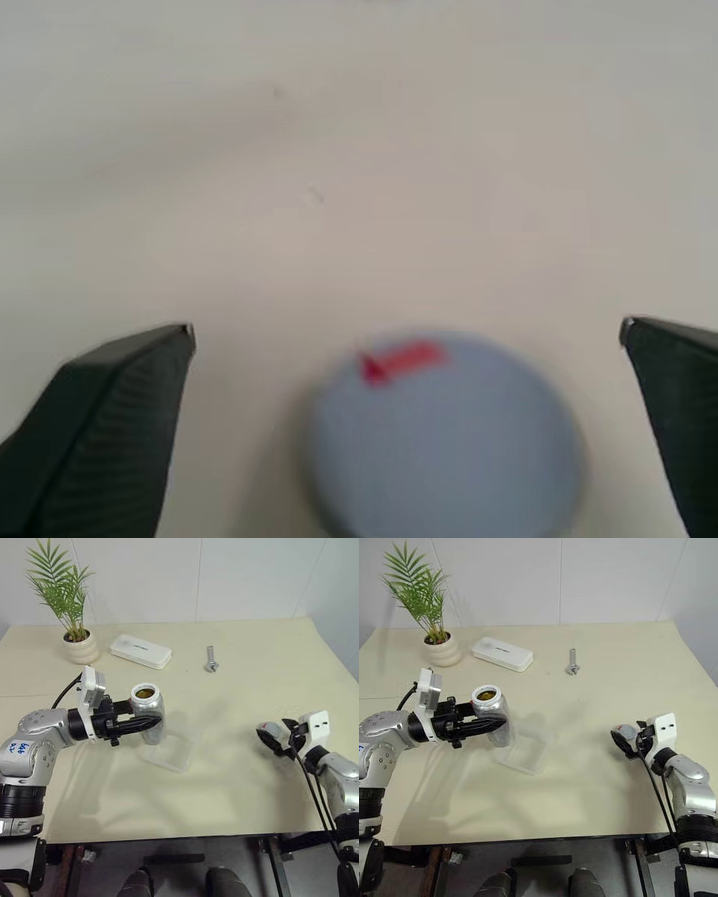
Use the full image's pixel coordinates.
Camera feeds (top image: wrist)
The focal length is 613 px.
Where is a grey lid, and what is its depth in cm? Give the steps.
Pixel: (446, 453)
Endpoints: (309, 486), (577, 427)
Size in pixels = sqrt((577 - 309)**2 + (486 - 427)**2) = 274 px
Physical size ~ 4.9 cm
Depth = focal length * physical size / size in pixels = 613 * 4.9 / 274 = 11.0 cm
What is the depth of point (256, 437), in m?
0.11
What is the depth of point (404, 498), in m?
0.10
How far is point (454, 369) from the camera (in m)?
0.11
